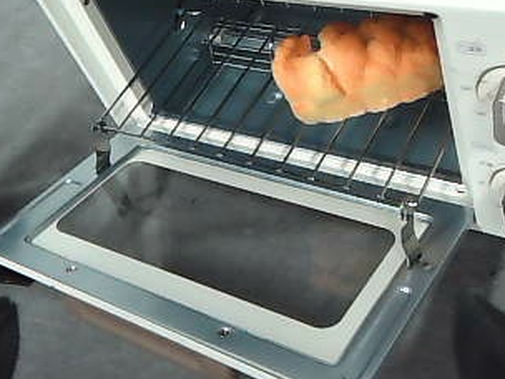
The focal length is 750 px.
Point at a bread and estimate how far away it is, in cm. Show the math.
Position in the image: (374, 65)
Edges: (346, 23), (367, 112)
Size in the image = √((367 - 346)² + (112 - 23)²) = 91 px
Physical size ≈ 5.5 cm
Distance = focal length · physical size / size in the image = 750 · 5.5 / 91 = 45.3 cm
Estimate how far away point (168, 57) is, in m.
0.614
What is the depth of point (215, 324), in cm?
40.5
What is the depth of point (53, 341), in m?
0.540
